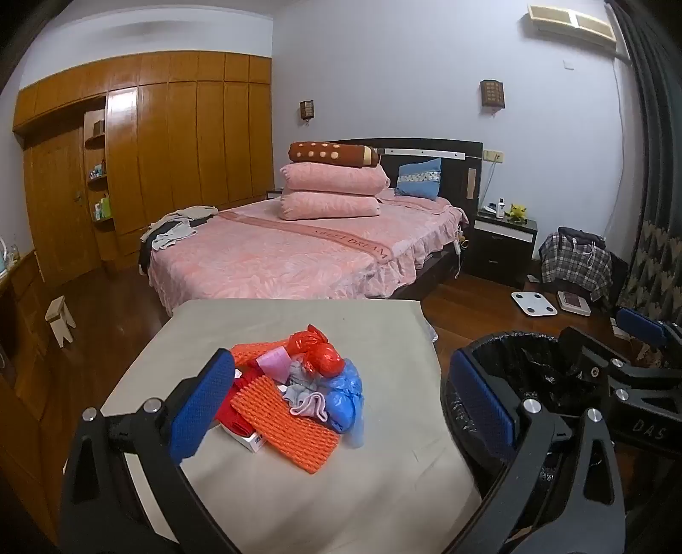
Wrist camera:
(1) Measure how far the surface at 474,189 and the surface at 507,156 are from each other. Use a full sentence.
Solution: distance from the surface at 474,189 to the surface at 507,156 is roughly 1.4 ft
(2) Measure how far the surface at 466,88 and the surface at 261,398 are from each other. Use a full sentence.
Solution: distance from the surface at 466,88 to the surface at 261,398 is roughly 8.2 ft
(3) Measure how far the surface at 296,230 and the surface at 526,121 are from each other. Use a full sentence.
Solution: distance from the surface at 296,230 to the surface at 526,121 is roughly 6.5 ft
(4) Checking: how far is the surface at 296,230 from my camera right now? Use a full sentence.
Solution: In this image, the depth of the surface at 296,230 is roughly 4.3 ft.
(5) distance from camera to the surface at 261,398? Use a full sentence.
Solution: In camera coordinates, the surface at 261,398 has a depth of 0.9 ft.
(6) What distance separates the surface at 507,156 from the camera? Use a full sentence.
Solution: The camera sees the surface at 507,156 at a depth of 5.4 ft.
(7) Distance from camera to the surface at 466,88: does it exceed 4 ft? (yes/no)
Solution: yes
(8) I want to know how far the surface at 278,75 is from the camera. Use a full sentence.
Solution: Along the camera's viewing axis, the surface at 278,75 is 9.3 ft out.
